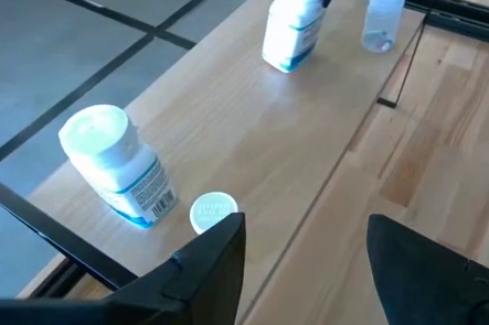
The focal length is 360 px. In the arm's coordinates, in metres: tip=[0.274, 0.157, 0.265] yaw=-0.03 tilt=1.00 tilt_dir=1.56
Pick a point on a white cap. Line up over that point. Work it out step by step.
White cap: pixel (215, 204)
Spot straight below the gripper: below the picture
Offset right in the picture: about -0.048 m
Offset up in the picture: about 0.053 m
Picture right, in the arm's axes = (cos(yaw), sin(yaw)) = (cos(-0.03), sin(-0.03)) = (1.000, -0.030)
Picture up, in the arm's axes = (-sin(yaw), cos(yaw)) = (0.030, 1.000)
Move = offset right * picture right + offset up * picture up = -0.048 * (1.000, -0.030) + 0.053 * (0.030, 1.000) = (-0.046, 0.054) m
Target = tip + move = (0.274, 0.157) + (-0.046, 0.054) = (0.228, 0.211) m
Distance to move = sqrt((-0.046)^2 + 0.054^2) = 0.071 m
Already lined up (within 0.02 m)? 0.071 >= 0.02, so no
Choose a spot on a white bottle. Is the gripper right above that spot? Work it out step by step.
White bottle: pixel (115, 160)
Spot straight below the gripper: below the picture
Offset right in the picture: about -0.105 m
Offset up in the picture: about 0.075 m
Picture right, in the arm's axes = (cos(yaw), sin(yaw)) = (cos(-0.03), sin(-0.03)) = (1.000, -0.030)
Picture up, in the arm's axes = (-sin(yaw), cos(yaw)) = (0.030, 1.000)
Move = offset right * picture right + offset up * picture up = -0.105 * (1.000, -0.030) + 0.075 * (0.030, 1.000) = (-0.103, 0.078) m
Target = tip + move = (0.274, 0.157) + (-0.103, 0.078) = (0.171, 0.235) m
Distance to move = sqrt((-0.103)^2 + 0.078^2) = 0.129 m
Lined up (within 0.02 m)? 0.129 >= 0.02, so no
